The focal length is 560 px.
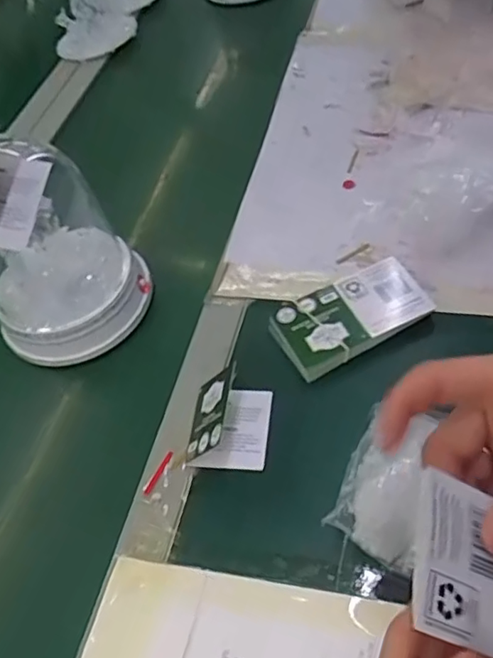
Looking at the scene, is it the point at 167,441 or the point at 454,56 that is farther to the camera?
the point at 454,56

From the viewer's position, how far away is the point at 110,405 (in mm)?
615

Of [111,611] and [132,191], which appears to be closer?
[111,611]

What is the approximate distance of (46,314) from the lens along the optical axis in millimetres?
521

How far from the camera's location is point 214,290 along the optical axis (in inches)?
21.50

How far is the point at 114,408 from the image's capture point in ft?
2.030

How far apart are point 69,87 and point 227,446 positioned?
707 mm

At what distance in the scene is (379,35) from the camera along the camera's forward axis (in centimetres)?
78.2

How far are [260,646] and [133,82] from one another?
88.6 centimetres

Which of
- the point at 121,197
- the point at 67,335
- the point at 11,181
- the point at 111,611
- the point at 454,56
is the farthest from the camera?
the point at 121,197

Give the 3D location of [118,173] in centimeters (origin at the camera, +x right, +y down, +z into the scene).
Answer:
(-23.6, -28.3, 104.5)

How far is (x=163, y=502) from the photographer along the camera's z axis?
426 millimetres

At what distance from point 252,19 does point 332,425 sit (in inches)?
30.19

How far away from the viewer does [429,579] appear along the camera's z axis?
0.203 m

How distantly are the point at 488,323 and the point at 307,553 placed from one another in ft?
0.817

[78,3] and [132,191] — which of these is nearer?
[78,3]

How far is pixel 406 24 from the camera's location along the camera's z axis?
79.1 centimetres

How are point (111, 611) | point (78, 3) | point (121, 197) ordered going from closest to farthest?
point (111, 611) < point (78, 3) < point (121, 197)

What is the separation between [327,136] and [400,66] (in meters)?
0.161

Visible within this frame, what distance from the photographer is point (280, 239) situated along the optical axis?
58.7 centimetres

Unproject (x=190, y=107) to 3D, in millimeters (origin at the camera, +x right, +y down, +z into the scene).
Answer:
(-100, -396, 1028)

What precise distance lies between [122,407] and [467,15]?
0.691 metres

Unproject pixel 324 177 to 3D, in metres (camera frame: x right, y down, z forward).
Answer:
(0.087, -0.168, 0.631)
